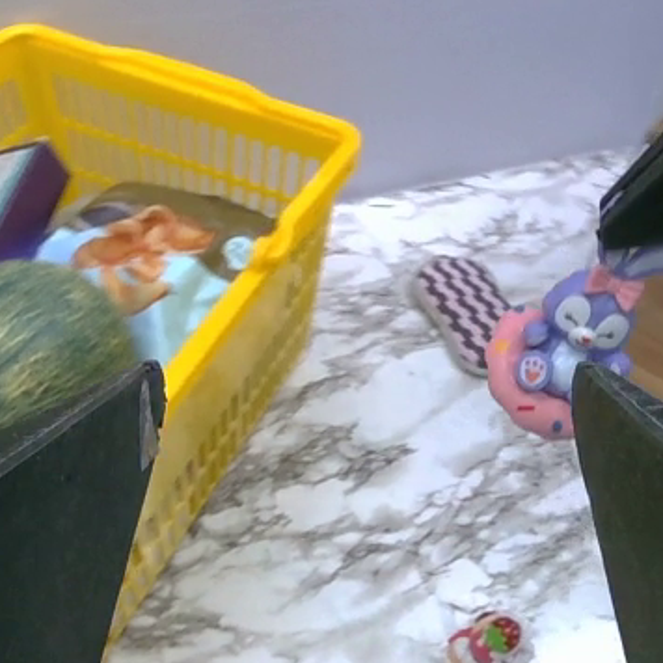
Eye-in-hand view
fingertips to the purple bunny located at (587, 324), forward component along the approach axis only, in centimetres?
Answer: 8.8
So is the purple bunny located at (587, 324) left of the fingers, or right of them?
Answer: right
